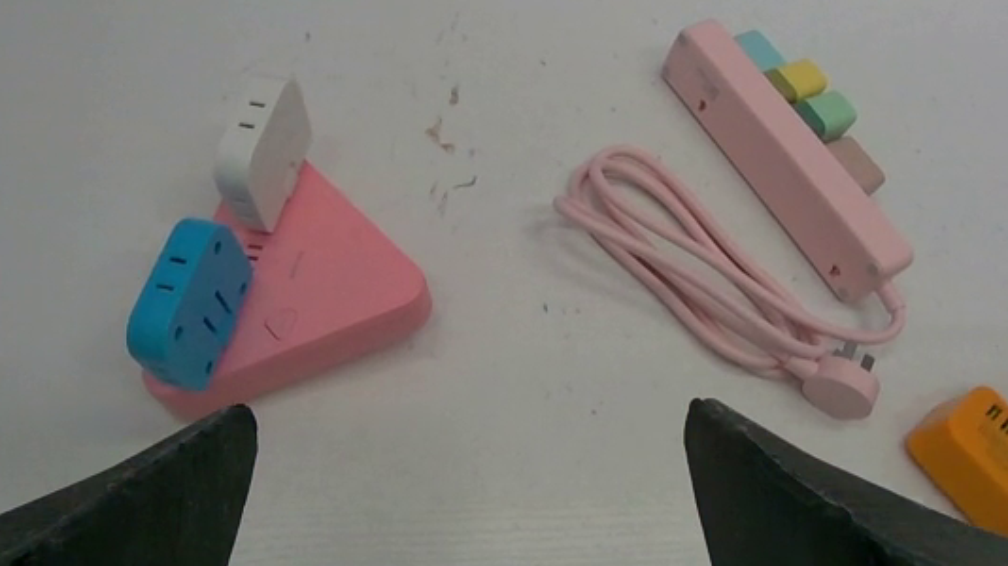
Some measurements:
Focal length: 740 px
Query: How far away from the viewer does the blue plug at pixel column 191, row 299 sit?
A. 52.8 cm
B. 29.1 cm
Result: B
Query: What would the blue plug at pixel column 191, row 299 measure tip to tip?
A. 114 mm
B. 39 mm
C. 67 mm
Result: C
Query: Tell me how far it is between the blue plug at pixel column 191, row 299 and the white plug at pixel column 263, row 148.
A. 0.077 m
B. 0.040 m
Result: A
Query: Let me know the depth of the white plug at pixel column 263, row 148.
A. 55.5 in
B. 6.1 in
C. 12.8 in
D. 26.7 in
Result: C
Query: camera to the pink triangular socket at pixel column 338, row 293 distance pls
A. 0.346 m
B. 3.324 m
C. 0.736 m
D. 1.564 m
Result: A
